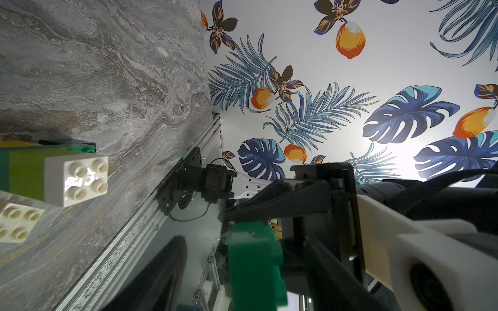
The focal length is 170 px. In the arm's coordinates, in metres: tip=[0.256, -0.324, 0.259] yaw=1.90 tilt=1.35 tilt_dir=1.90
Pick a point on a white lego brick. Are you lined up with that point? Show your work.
White lego brick: at (75, 174)
Where the gripper would land if lowered straight down: (245, 246)
Error right in the picture: about 0.016 m, after correcting for the viewing angle (in raw pixels, the point is left of the landing spot)
Error up in the picture: about 0.013 m
Picture right, in the arm's axes = (cos(yaw), sin(yaw)) = (cos(1.90), sin(1.90)) = (-0.323, 0.946)
Picture up, in the arm's axes = (-sin(yaw), cos(yaw)) = (-0.946, -0.323)
Move = error right * picture right + error up * picture up = 0.016 * (-0.323, 0.946) + 0.013 * (-0.946, -0.323) = (-0.017, 0.011) m
Goal = tip + move = (0.256, -0.324) + (-0.017, 0.011) = (0.239, -0.313) m
Length of the move = sqrt((-0.017)^2 + 0.011^2) = 0.02025 m
Lined up (within 0.02 m)? 0.02025 >= 0.02, so no
